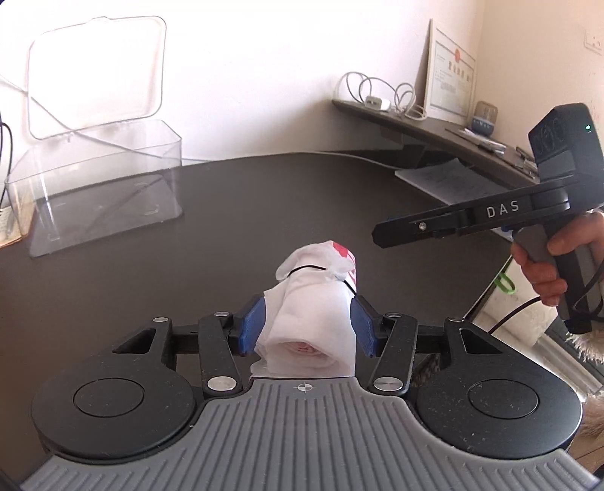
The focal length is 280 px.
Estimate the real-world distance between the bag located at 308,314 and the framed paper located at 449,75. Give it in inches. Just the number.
41
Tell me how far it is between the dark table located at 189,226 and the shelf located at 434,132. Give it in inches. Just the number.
17
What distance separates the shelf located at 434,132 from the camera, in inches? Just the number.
18
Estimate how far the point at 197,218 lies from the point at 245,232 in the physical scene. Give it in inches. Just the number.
3
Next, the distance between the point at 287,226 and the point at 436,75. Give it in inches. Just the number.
31
